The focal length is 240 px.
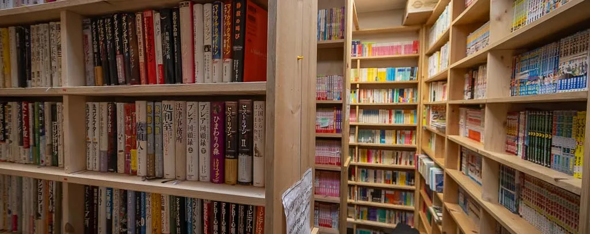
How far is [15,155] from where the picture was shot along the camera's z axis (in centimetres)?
111

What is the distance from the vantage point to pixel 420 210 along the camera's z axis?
9.67 feet

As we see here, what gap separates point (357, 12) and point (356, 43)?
1.69 ft

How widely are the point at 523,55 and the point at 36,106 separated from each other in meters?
2.35

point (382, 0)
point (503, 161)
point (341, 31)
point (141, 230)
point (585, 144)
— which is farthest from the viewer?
point (382, 0)

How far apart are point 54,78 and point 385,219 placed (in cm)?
340

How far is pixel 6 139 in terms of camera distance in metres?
1.12

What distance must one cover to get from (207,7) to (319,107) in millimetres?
1352

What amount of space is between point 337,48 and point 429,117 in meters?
1.53

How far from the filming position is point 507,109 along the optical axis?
1.31 metres

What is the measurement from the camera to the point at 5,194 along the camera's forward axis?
3.85 feet

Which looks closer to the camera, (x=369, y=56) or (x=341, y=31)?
(x=341, y=31)

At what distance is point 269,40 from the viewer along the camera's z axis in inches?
25.3

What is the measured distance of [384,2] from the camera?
9.68ft

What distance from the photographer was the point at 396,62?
317cm

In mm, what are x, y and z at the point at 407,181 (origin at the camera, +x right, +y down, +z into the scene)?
(1453, 832, 3078)

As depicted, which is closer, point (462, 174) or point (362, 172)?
point (462, 174)

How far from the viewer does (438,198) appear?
92.6 inches

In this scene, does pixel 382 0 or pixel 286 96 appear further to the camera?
pixel 382 0

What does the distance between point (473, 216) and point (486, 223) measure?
0.32 metres

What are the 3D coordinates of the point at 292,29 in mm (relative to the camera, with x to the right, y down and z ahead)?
(-7, -284, 773)

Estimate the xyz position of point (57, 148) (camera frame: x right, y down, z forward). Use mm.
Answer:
(-1049, 140, 1056)

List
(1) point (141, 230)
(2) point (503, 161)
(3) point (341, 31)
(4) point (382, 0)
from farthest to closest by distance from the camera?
(4) point (382, 0)
(3) point (341, 31)
(2) point (503, 161)
(1) point (141, 230)
